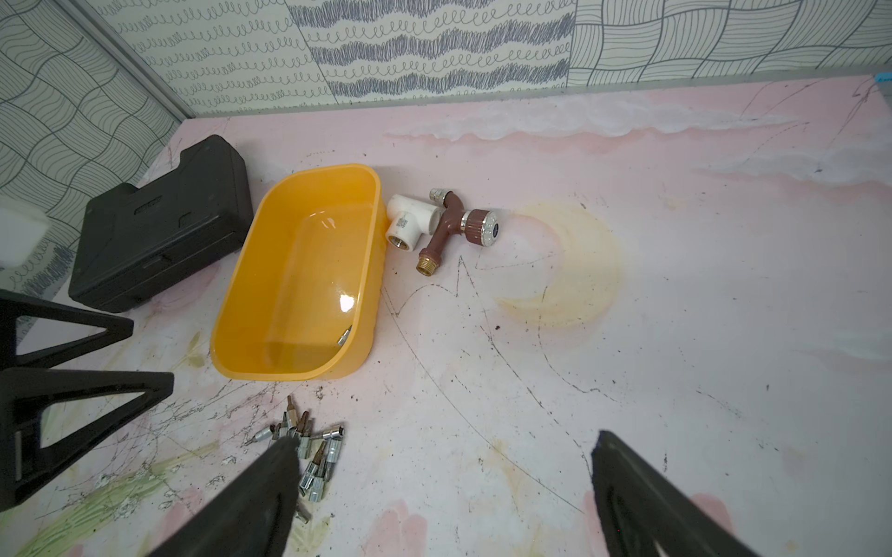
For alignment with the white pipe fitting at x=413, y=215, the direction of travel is left.
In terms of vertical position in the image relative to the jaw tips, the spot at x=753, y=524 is further down.
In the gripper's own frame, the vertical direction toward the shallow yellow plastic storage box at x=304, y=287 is down.
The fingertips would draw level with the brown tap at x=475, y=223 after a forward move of 27.1 centimetres.
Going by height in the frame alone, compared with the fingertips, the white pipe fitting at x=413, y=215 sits higher.
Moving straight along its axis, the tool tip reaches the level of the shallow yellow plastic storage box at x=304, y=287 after 28.7 centimetres.
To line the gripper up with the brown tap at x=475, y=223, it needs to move 3.5 centimetres to the right.
